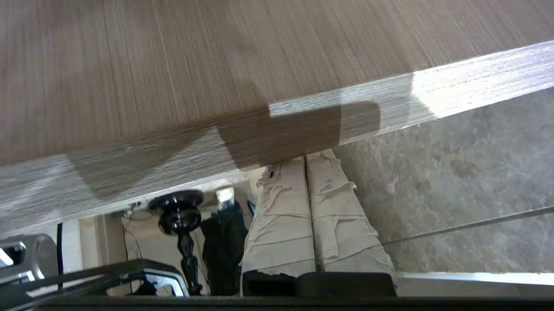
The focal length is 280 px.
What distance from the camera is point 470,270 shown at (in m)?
0.382

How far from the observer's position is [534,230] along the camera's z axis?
0.285 meters

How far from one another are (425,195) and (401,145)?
86 mm

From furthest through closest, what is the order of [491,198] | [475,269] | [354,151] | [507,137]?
[354,151] → [475,269] → [491,198] → [507,137]

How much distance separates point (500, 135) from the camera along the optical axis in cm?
29.2

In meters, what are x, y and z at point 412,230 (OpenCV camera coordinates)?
(0.237, 0.127, 0.486)

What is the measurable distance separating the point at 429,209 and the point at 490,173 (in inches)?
5.18

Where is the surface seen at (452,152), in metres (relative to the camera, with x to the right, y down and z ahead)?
(0.228, -0.007, 0.360)

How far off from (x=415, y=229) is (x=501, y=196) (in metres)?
0.186

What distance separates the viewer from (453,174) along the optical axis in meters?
0.367

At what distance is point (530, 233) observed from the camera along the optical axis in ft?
0.952

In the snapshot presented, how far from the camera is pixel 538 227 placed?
0.922 feet

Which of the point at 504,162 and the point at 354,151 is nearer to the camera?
the point at 504,162

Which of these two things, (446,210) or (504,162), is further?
(446,210)

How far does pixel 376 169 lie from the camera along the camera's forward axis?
0.548m

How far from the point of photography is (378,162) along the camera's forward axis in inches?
21.20

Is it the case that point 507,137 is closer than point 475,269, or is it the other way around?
point 507,137

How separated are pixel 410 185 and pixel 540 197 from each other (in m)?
0.194

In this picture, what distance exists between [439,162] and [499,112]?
0.371 ft

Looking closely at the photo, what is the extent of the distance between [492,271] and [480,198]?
9.8 centimetres

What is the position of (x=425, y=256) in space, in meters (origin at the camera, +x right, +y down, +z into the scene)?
(0.251, 0.167, 0.470)

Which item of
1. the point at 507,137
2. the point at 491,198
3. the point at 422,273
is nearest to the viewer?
the point at 507,137

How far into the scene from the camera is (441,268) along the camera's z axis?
0.440 meters
